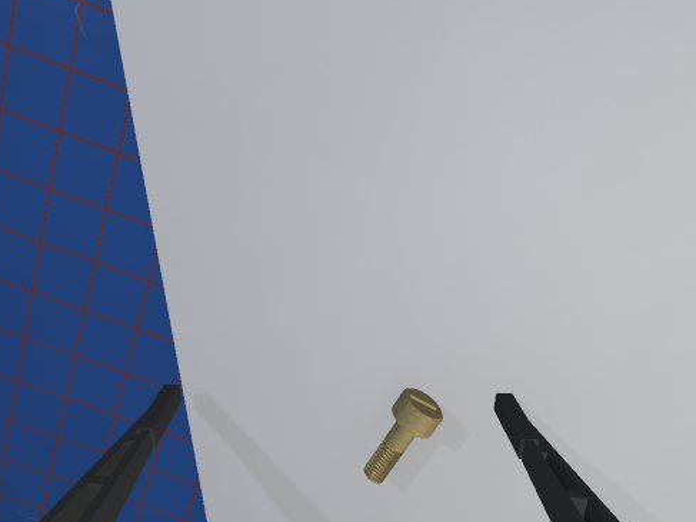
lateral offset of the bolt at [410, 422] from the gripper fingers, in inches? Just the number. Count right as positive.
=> 0.9
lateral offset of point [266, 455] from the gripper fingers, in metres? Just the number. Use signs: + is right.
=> -0.026
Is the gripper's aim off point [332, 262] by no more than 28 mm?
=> no
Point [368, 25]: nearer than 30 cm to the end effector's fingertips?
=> yes
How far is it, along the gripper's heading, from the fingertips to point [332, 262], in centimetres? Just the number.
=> 0.6
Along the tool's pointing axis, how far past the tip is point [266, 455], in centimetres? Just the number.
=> 0.6
